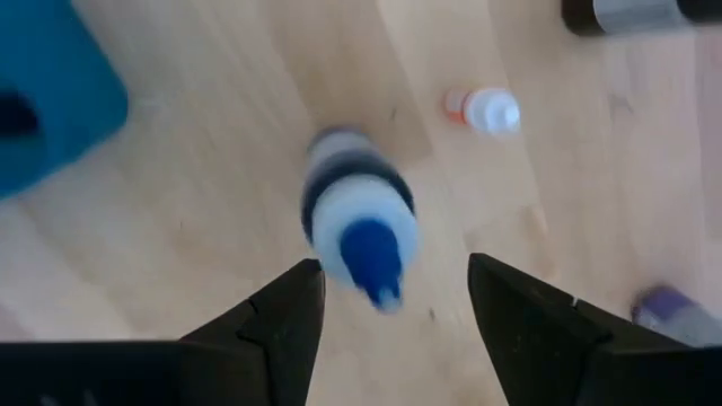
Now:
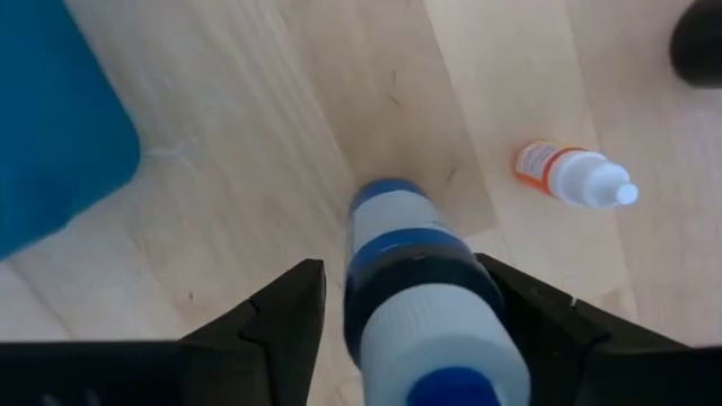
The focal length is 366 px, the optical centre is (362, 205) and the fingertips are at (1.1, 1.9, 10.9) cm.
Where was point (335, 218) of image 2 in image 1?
[300, 154]
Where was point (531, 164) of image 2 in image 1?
[454, 102]
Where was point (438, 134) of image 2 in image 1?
[381, 82]
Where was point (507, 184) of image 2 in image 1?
[438, 119]
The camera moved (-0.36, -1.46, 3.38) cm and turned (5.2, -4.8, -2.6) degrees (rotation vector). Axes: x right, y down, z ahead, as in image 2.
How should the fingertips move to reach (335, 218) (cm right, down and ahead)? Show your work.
In image 1: (300, 154)
Lens distortion: small
Corrected for the turn = (300, 154) rotated by (-5.2, 4.8, 2.6) degrees = (333, 186)
Parallax in y = 186 - 218 = -32 px
Pixels from centre = 186 - 205 = -19 px
Depth = (focal length * move down - pixels from centre * move ahead) / parallax = (366 * (-1.46) - (-19) * 3.38) / (-32) = (-534.36 - (-64.22)) / (-32) = -470.14 / (-32) = 14.7 cm
Right of the camera = (x - centre x) * depth / focal length = (335 - 362) * 14.7 / 366 = -1.1 cm
Down from the camera = (y - centre y) * depth / focal length = (218 - 205) * 14.7 / 366 = 0.5 cm
Offset = (right, down, depth) - fingertips = (-1.1, 0.5, 14.7) - (1.1, 1.9, 10.9) = (-2.2, -1.4, 3.8) cm
Between the fingers? no
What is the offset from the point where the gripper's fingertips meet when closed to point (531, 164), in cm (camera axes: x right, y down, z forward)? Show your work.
In image 1: (454, 102)
Lens distortion: small
Corrected for the turn = (454, 102) rotated by (-5.2, 4.8, 2.6) degrees = (489, 140)
Parallax in x = 489 - 531 = -42 px
Pixels from centre = 489 - 362 = 127 px
Depth = (focal length * move right - pixels from centre * move ahead) / parallax = (366 * (-0.36) - 127 * 3.38) / (-42) = (-131.76 - 429.26) / (-42) = -561.02 / (-42) = 13.4 cm
Right of the camera = (x - centre x) * depth / focal length = (531 - 362) * 13.4 / 366 = 6.2 cm
Down from the camera = (y - centre y) * depth / focal length = (164 - 205) * 13.4 / 366 = -1.5 cm
Offset = (right, down, depth) - fingertips = (6.2, -1.5, 13.4) - (1.1, 1.9, 10.9) = (5.1, -3.4, 2.5) cm
Between the fingers? no
